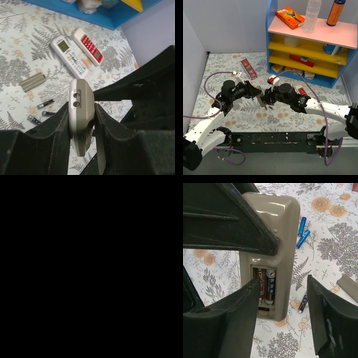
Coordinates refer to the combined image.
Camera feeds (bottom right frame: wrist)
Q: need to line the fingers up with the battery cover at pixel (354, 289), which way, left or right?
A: right
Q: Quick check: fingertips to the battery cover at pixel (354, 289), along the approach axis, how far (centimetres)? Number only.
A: 6.5
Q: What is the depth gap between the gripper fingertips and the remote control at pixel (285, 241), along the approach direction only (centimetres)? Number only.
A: 1.1
